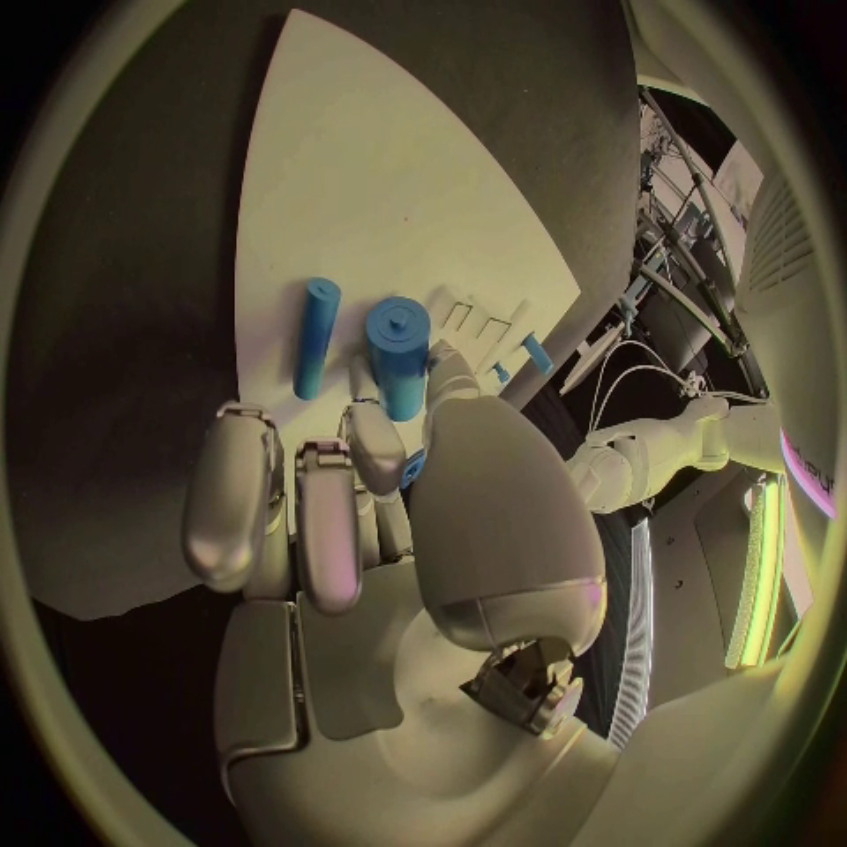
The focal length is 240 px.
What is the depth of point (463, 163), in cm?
8.2
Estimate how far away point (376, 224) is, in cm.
8.5
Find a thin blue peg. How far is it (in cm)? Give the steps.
Pixel: (314, 334)
Opposite edges: (306, 400), (325, 279)
Span in pixels = √((325 - 306)² + (400 - 279)²) = 122 px
True span ≈ 5.0 cm
Distance from the camera = focal length · true span / span in pixels = 240 · 5.0 / 122 = 9.8 cm
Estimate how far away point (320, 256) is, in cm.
8.1
